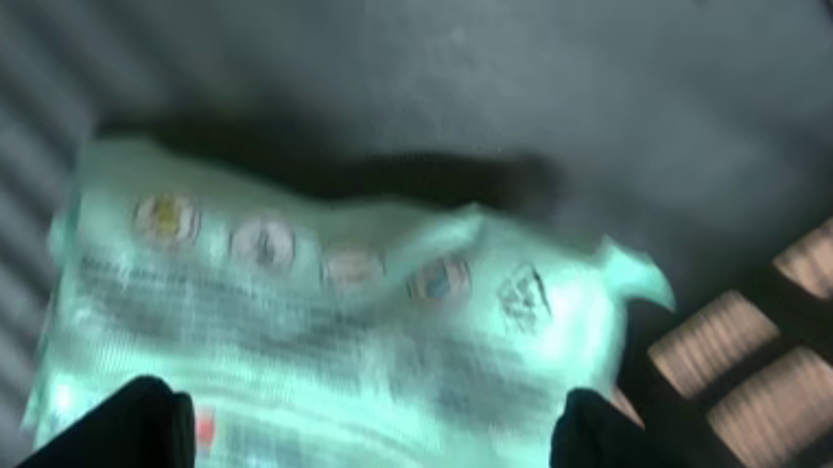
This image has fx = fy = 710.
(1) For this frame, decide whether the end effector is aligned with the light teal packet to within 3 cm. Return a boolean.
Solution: true
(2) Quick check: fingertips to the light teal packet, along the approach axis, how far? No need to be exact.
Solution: approximately 4 cm
